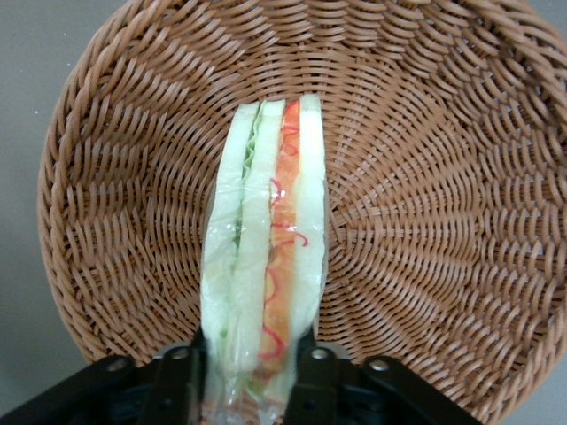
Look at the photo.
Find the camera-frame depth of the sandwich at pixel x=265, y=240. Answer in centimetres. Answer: 13.6 cm
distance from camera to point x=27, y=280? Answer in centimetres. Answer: 24.9 cm
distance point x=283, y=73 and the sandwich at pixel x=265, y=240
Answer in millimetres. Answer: 115 mm
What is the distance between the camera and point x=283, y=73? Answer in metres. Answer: 0.202 m
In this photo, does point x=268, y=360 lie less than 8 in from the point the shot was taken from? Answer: Yes
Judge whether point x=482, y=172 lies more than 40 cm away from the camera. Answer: No
